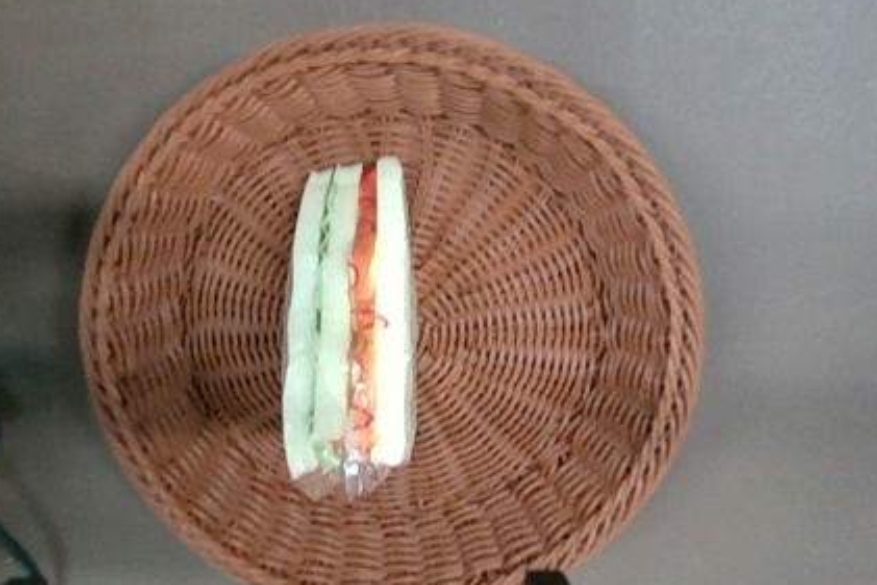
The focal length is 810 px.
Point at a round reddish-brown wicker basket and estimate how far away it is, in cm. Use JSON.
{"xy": [555, 413], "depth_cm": 43.0}
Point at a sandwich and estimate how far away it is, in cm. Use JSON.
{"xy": [346, 325], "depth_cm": 33.4}
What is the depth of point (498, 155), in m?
0.392
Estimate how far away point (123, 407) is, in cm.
40.1
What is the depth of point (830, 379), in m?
0.431
